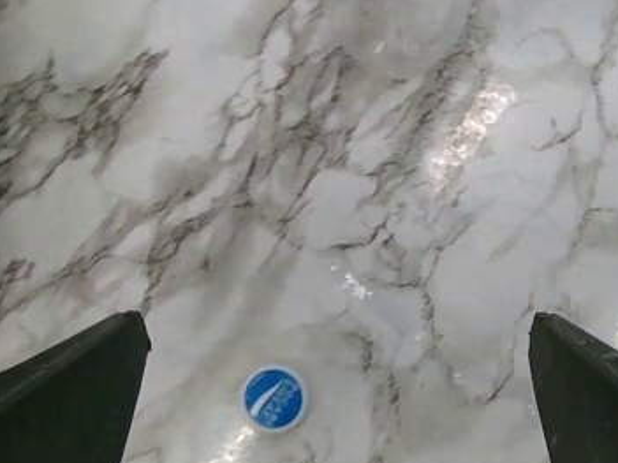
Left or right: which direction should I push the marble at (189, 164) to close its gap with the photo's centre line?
right
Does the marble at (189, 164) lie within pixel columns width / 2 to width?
no
